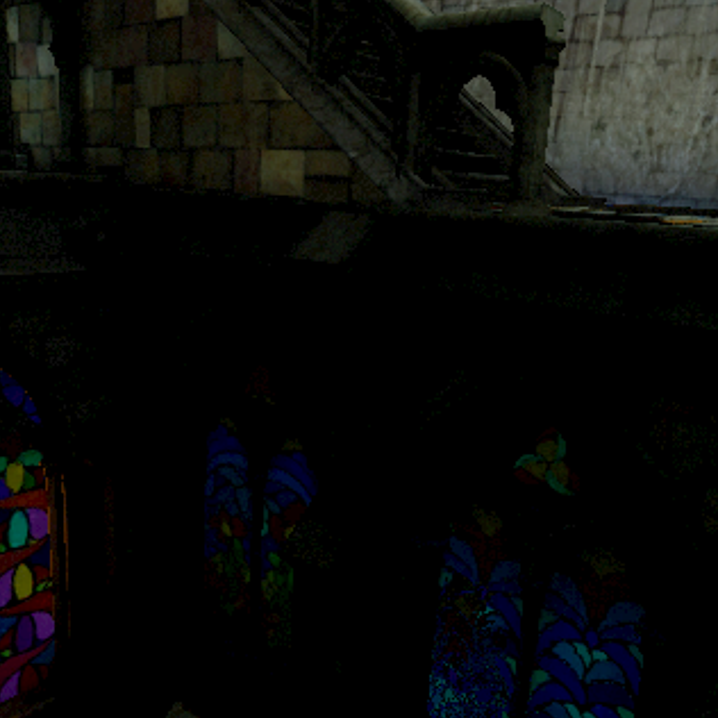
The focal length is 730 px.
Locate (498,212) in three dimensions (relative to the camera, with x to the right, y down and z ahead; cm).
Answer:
(100, -106, 529)

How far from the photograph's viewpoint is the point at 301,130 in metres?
5.94

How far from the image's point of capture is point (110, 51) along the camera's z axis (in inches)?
288

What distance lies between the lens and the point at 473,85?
36.1 ft

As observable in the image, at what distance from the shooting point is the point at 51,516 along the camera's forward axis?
318 inches

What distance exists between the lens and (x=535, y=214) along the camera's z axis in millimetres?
4901

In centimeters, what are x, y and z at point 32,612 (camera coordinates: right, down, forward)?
(-567, 439, 1238)

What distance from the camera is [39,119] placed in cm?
827

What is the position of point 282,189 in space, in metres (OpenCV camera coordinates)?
(-0.66, -1.43, 6.16)

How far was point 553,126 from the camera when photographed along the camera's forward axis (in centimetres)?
1030

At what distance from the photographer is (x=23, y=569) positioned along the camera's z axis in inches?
549

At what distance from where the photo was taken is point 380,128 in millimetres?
5935
